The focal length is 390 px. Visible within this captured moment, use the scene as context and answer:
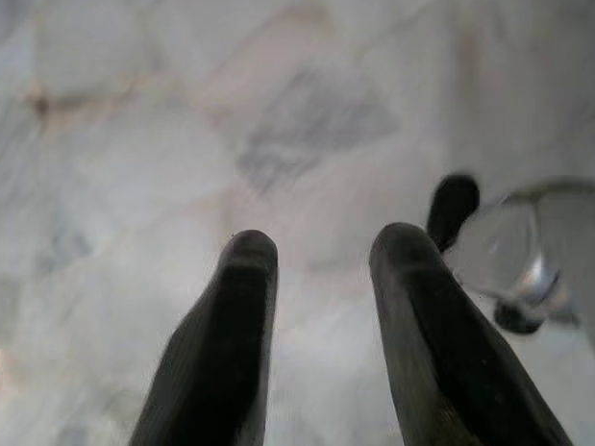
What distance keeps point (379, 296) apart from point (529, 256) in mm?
207

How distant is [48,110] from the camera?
65.9 cm

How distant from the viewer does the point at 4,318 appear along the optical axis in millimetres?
708

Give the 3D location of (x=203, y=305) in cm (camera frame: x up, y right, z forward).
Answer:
(-1.4, -1.6, 6.8)

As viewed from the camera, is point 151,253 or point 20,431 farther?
point 20,431

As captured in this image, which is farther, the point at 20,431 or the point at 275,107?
the point at 20,431

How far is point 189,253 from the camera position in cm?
66.0

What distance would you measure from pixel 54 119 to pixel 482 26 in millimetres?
706

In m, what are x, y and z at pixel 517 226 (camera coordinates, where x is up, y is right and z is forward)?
(-0.002, 0.152, 0.269)

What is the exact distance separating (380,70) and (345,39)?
72 mm

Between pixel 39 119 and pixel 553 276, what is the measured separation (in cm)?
75.8

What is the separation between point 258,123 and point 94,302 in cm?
42.3

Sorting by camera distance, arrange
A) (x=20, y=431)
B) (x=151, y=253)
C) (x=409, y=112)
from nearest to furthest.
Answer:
(x=409, y=112), (x=151, y=253), (x=20, y=431)

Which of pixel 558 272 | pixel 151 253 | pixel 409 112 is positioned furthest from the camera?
pixel 151 253

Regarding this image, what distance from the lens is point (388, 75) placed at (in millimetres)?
601

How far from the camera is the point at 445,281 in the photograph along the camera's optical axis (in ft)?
0.24

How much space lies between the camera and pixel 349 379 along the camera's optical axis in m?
0.66

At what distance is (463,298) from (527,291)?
22.2cm

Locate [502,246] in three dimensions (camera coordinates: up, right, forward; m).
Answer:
(-0.017, 0.144, 0.274)

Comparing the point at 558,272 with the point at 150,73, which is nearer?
the point at 558,272

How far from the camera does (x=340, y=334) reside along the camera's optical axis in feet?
2.14

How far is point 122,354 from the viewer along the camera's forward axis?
69.5 cm

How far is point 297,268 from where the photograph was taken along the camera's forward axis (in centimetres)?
64.6
